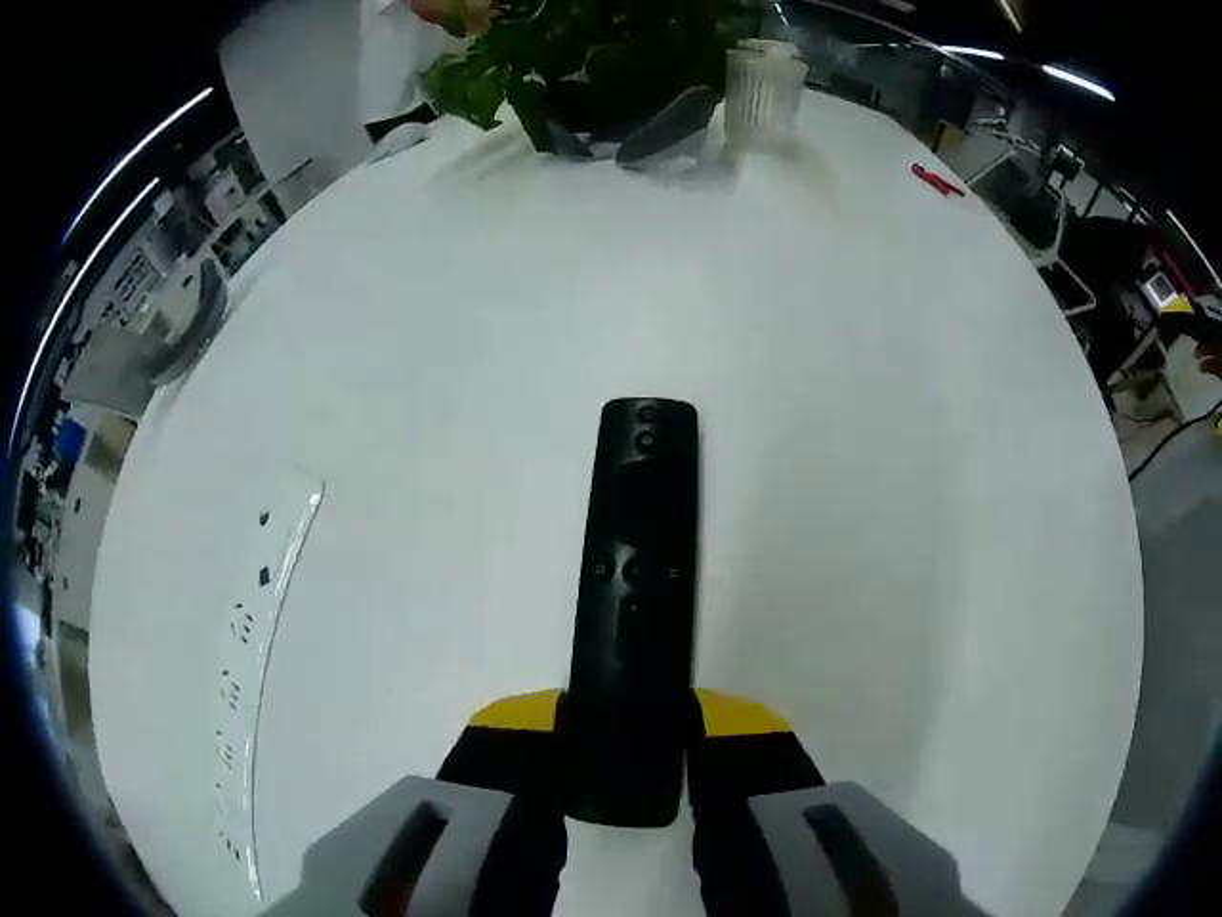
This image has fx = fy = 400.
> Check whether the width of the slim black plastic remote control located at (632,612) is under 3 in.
Yes
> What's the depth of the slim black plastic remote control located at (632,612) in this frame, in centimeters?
11.7 cm
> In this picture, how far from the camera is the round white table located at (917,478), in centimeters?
15.3 cm
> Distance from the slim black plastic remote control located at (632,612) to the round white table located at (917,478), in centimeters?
14.3 cm
